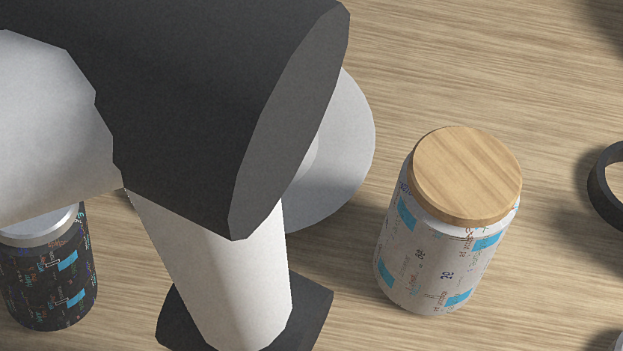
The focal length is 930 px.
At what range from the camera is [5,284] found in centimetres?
65.3

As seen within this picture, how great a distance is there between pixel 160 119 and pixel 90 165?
2.6cm

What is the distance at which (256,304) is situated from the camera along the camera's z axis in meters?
0.430

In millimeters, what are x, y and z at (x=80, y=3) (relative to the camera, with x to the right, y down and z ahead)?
(-60, -45, 240)

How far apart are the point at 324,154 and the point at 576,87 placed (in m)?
0.272

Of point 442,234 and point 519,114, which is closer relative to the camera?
point 442,234

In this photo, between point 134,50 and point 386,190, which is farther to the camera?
point 386,190

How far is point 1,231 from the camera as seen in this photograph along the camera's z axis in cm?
59.6

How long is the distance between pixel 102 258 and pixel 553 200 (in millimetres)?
397

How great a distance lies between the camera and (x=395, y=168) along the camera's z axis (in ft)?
2.734

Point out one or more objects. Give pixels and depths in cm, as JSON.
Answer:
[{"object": "jar", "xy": [45, 268], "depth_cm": 62.7}]

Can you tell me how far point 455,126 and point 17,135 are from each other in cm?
47.6

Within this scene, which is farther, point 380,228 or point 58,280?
point 380,228

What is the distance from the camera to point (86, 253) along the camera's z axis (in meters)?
0.661

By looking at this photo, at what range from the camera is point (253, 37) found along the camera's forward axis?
0.234 m

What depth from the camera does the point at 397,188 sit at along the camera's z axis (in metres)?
0.676

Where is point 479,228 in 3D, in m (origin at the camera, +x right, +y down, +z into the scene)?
(0.117, 0.037, 0.647)

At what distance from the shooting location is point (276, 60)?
0.760 feet
